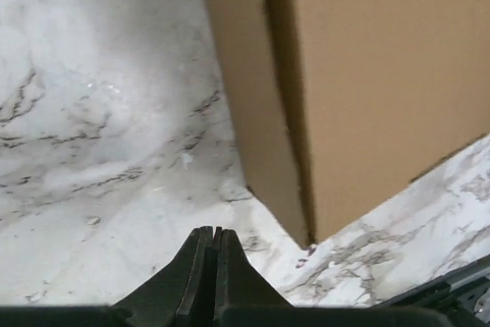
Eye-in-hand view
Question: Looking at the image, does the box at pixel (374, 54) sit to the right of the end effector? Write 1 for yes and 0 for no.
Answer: 1

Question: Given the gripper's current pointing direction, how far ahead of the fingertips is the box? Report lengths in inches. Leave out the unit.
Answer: 1.8

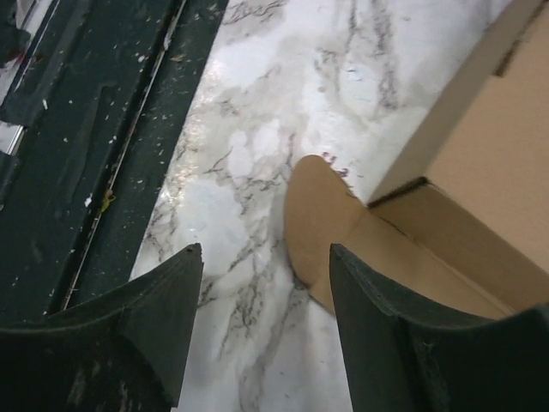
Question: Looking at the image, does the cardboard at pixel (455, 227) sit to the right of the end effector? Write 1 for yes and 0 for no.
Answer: 1

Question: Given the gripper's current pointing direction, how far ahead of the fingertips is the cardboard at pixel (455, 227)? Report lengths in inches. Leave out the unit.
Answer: 0.3

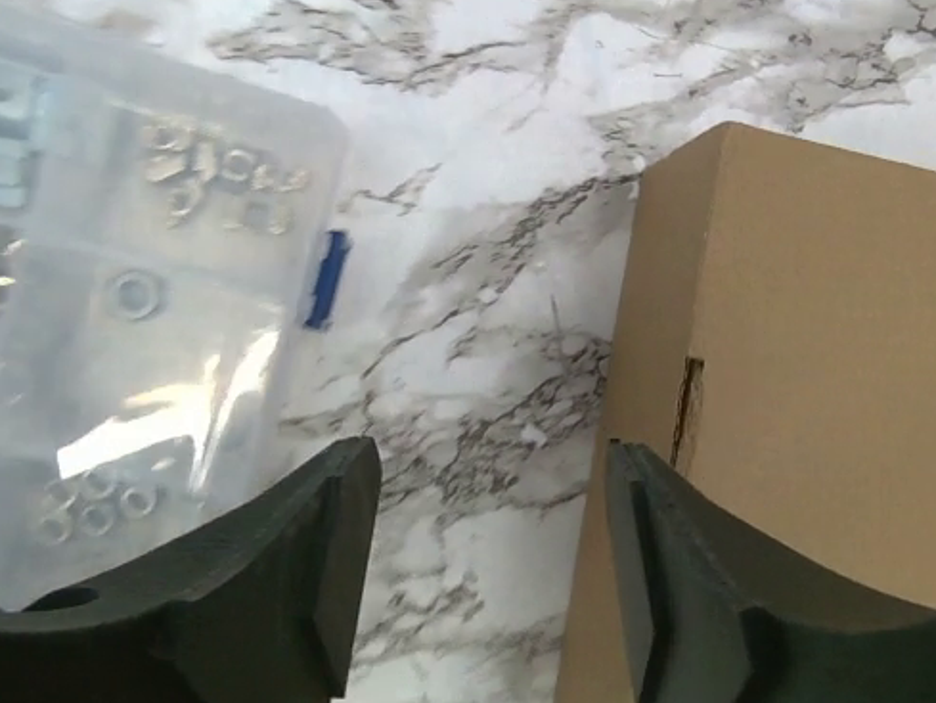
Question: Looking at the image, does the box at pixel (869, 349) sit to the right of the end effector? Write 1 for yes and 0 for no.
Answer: 1

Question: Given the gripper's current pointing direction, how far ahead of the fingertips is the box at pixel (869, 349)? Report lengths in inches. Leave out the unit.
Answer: 1.8

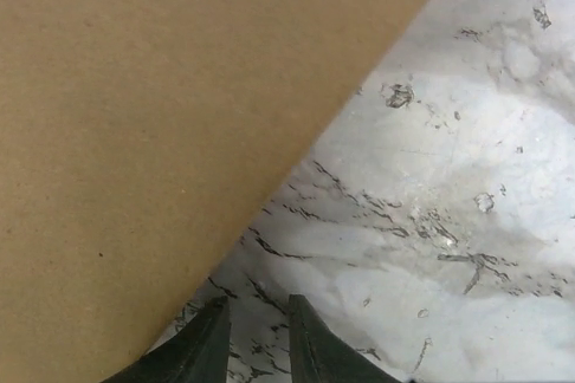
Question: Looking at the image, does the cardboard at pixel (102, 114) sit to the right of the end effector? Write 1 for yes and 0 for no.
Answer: 0

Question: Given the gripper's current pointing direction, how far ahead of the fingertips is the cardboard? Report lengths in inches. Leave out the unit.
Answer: 1.4

